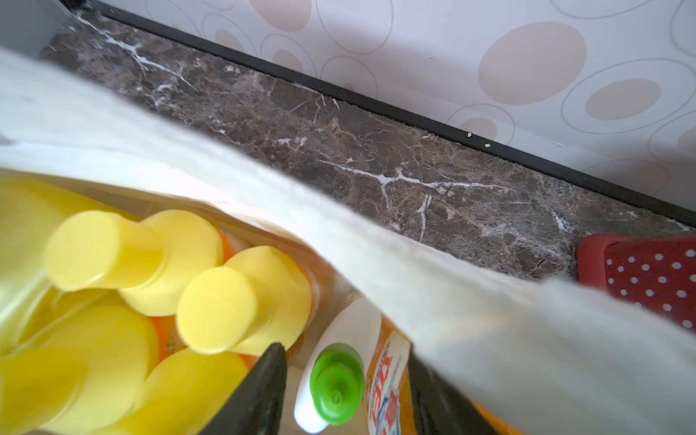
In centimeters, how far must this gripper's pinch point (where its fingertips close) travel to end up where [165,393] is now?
7.9

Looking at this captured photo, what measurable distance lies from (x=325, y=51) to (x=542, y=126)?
33.7 centimetres

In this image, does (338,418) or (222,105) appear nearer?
(338,418)

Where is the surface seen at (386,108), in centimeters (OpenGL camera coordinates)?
(6.6, 16.5, -40.0)

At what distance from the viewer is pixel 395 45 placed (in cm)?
32.7

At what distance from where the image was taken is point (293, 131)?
375mm

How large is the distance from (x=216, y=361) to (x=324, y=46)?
396mm

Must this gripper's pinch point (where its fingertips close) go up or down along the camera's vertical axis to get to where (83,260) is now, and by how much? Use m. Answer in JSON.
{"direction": "up", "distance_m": 0.036}

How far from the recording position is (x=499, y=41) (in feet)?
0.91

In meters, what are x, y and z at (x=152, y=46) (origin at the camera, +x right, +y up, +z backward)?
(-0.328, 0.268, -0.411)

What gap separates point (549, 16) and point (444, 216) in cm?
22.3

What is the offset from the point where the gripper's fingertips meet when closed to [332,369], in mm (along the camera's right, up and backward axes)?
(-8, -19, -23)

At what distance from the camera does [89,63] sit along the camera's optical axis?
0.40m

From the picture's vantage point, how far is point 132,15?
17.69 inches

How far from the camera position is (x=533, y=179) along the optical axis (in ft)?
1.19

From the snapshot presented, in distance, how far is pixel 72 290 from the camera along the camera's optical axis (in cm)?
8.7

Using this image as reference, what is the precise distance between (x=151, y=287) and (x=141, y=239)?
0.02 m

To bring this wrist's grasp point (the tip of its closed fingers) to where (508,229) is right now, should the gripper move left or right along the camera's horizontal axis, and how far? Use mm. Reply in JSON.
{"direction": "right", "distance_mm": 227}

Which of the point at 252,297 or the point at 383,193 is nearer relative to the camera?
the point at 252,297

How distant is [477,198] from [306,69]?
34.0 centimetres

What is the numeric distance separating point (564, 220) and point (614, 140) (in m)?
0.12

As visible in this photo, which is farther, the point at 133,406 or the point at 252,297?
the point at 133,406

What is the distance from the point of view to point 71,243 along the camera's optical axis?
0.292ft

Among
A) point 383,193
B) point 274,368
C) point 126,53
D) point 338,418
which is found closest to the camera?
point 274,368

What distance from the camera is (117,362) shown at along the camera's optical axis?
0.11 metres

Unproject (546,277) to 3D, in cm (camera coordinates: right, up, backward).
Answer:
(26.8, -7.6, -32.7)

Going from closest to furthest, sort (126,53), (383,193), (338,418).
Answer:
1. (338,418)
2. (383,193)
3. (126,53)
